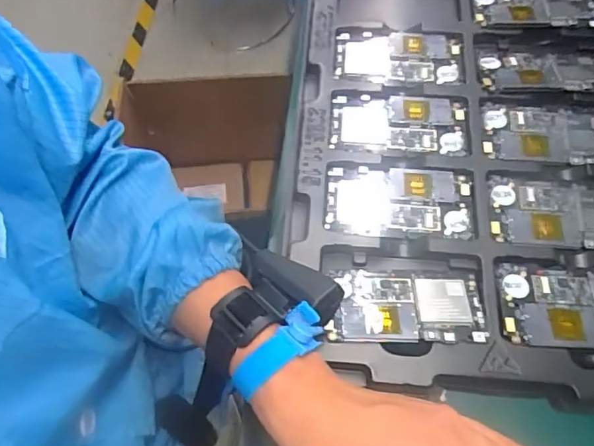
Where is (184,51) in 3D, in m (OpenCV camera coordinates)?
(-0.320, -0.488, 1.482)

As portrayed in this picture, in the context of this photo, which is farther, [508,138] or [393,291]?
[508,138]

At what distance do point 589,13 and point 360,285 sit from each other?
0.38 m

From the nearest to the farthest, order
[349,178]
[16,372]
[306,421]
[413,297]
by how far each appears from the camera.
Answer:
1. [16,372]
2. [306,421]
3. [413,297]
4. [349,178]

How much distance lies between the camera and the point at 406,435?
0.955 ft

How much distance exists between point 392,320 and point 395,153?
0.529 feet

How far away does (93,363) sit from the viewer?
0.32 meters

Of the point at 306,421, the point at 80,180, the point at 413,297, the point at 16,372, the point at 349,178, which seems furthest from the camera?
the point at 349,178

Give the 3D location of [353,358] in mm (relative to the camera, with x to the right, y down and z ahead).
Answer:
(43, 101, 388)

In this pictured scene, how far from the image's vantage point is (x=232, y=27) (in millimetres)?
1449

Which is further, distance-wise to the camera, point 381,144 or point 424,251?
point 381,144

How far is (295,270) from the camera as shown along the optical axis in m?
0.37

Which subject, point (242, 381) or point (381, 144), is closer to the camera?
point (242, 381)

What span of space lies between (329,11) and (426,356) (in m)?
0.36

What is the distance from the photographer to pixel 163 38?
4.857 feet

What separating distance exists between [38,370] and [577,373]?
360mm

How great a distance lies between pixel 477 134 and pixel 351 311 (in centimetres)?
21.4

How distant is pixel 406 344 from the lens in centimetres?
38.9

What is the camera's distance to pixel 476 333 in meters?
0.40

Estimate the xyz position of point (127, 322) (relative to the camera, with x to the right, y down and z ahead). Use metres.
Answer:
(-0.124, 0.073, 0.378)

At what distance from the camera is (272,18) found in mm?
1412

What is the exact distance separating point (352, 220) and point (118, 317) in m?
0.20

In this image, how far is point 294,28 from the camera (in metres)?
1.39
